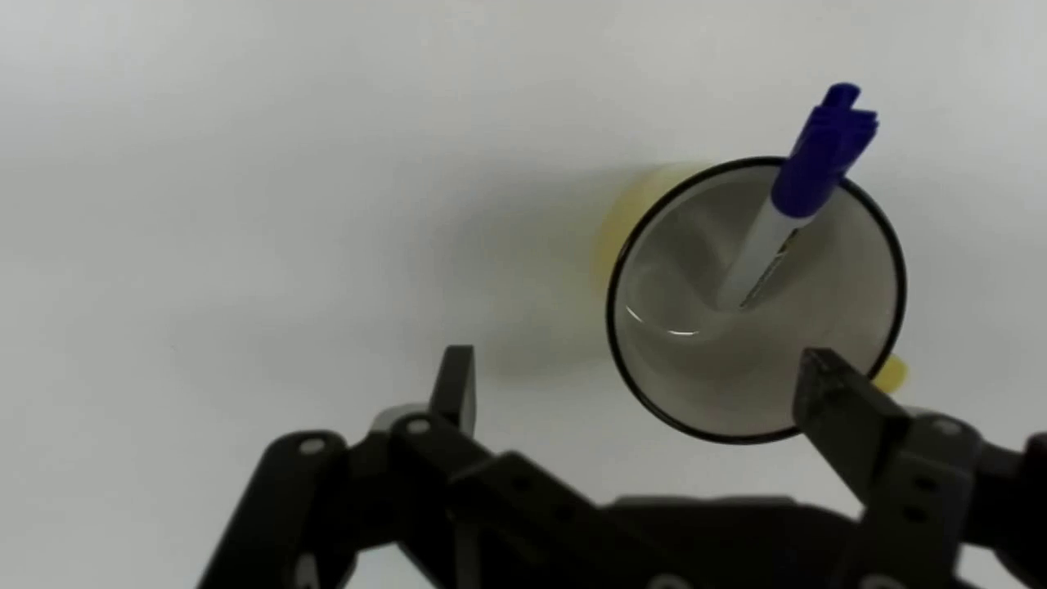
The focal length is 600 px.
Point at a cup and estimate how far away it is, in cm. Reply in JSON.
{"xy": [707, 362], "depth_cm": 26.5}
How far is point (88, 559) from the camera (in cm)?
32.5
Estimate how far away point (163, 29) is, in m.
0.25
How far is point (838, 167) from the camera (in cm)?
15.9
